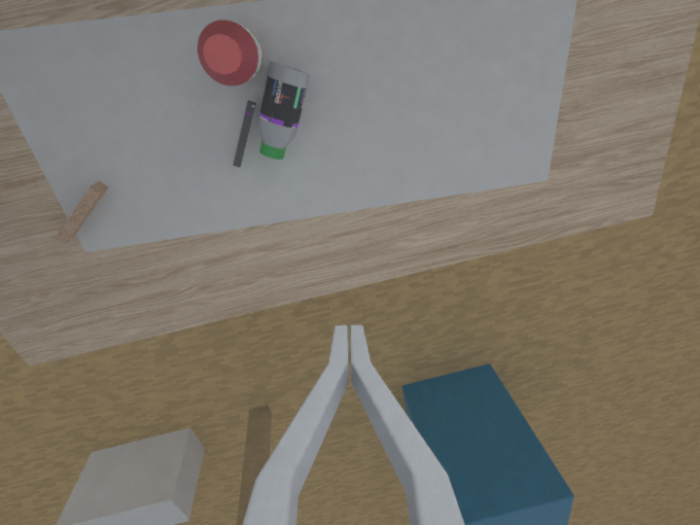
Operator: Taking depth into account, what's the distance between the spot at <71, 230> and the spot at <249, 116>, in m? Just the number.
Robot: 0.26
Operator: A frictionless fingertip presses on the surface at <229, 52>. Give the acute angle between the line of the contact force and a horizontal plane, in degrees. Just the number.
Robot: 90
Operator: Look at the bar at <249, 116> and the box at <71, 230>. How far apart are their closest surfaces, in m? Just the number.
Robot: 0.16
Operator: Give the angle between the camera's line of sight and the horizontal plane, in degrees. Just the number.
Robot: 60
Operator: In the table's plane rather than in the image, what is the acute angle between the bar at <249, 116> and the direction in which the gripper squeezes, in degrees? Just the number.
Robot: 69
